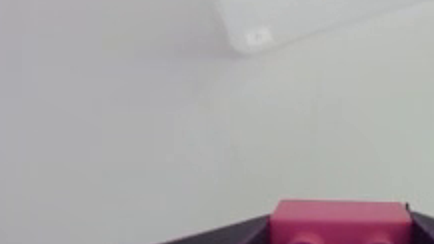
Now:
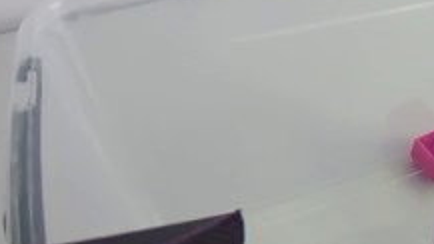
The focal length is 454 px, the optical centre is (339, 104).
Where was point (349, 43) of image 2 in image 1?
out of view
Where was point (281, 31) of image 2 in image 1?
out of view
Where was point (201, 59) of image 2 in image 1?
out of view
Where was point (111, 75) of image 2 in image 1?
out of view
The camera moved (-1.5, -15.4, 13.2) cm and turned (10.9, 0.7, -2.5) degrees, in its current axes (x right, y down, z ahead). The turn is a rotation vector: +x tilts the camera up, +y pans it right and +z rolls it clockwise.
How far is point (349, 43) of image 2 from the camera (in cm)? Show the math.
Same point in image 1: out of view, so can't triangulate
Depth: about 25.3 cm
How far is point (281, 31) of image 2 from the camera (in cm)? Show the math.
Same point in image 1: out of view, so can't triangulate
Depth: about 22.7 cm
